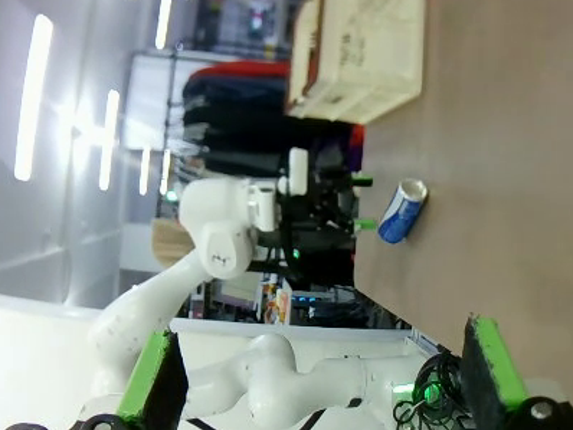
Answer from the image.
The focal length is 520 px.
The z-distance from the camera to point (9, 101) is 2.7 m.
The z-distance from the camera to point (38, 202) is 3.1 m.
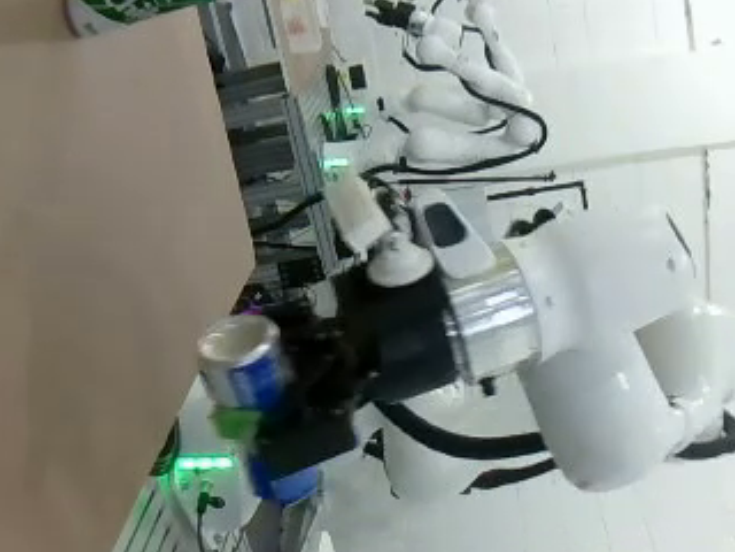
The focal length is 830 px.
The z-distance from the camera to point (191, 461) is 1.0 m.
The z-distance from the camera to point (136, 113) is 0.8 m.
